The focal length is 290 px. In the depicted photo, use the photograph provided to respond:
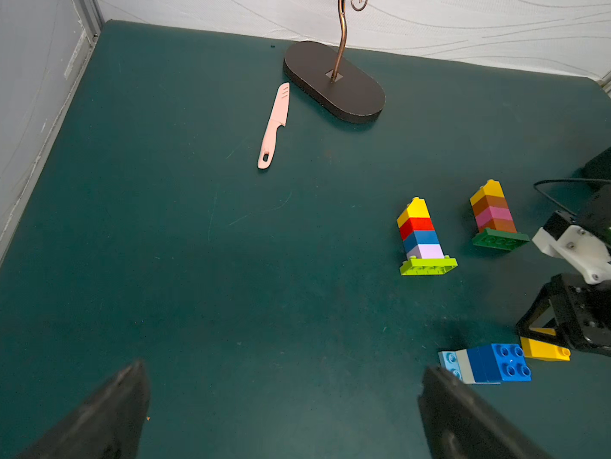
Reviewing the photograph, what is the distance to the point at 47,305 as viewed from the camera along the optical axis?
29.9 cm

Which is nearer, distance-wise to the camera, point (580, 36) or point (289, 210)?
point (289, 210)

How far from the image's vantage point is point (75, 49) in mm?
500

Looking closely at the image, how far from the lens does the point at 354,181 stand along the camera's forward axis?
45.3cm

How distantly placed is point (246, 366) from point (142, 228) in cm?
20.7

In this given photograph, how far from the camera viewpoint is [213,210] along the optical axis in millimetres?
387

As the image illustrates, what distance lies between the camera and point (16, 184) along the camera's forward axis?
0.38 m

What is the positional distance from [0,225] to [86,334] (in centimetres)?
22.1

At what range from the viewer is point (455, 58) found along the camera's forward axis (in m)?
0.66

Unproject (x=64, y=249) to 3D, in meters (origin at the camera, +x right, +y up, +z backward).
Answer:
(-0.292, -0.023, -0.327)

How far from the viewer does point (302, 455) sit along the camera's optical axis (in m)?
0.29

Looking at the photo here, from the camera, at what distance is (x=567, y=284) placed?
322 millimetres

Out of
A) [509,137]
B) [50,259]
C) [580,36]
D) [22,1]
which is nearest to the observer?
[50,259]

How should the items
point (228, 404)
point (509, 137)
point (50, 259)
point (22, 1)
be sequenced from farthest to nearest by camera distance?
point (509, 137) > point (22, 1) > point (50, 259) > point (228, 404)

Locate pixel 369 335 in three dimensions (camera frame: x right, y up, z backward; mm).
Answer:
(74, -117, -351)

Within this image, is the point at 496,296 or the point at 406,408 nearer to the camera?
the point at 406,408

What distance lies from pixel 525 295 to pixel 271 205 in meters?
0.37

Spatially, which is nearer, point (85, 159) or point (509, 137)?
point (85, 159)

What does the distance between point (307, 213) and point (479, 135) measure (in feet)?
1.25

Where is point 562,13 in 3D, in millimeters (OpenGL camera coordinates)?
(518, 409, -610)

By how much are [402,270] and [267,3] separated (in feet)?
1.71

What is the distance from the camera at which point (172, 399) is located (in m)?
0.29

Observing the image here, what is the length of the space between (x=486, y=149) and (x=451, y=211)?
0.560ft
